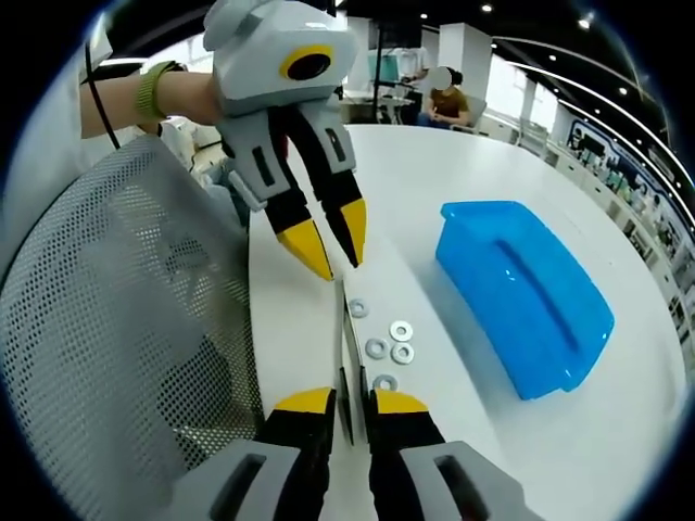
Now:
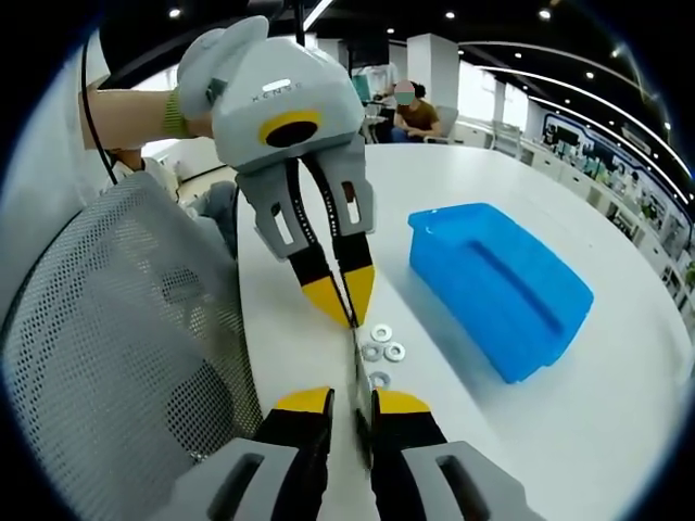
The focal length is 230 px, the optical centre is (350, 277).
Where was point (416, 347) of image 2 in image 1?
[431, 349]
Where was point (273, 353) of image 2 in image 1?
[279, 342]
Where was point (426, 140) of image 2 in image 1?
[452, 128]
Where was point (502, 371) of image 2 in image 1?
[518, 386]
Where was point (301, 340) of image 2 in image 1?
[311, 330]
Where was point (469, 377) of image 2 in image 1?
[486, 388]
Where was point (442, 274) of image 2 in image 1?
[472, 273]
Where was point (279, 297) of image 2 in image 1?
[291, 279]
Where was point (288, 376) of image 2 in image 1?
[294, 369]
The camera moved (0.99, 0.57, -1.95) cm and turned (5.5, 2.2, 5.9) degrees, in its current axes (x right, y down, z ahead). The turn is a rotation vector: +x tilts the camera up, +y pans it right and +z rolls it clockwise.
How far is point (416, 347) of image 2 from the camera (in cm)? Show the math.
Match in image 1: (431, 349)
Lens distortion: too large to triangulate
Estimated depth ≈ 16.2 cm
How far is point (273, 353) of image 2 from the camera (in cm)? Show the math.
Match in image 1: (279, 342)
Lens distortion: too large to triangulate
Estimated depth ≈ 16.0 cm
